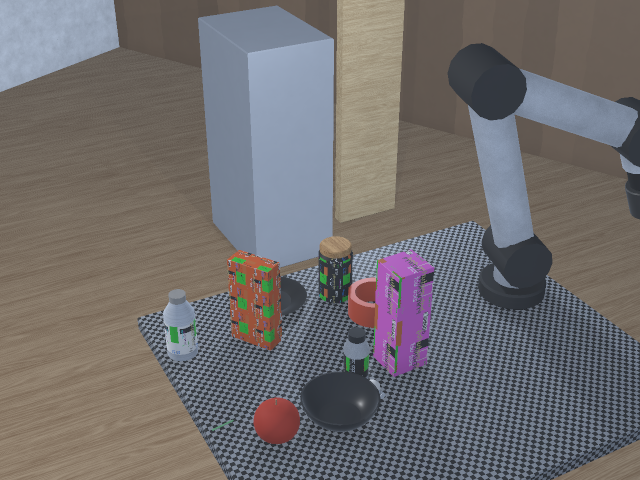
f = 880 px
The distance separating the bottle located at column 356, row 353 and the box located at column 255, row 299 is roughly 0.21 m.
Measured from the camera, the closer of point column 554, row 34 and point column 363, row 315 is point column 363, row 315.
The image puts point column 359, row 88 at a depth of 3.25 m.
Point column 491, row 14 and point column 363, row 315 sit about 2.54 m from each other.
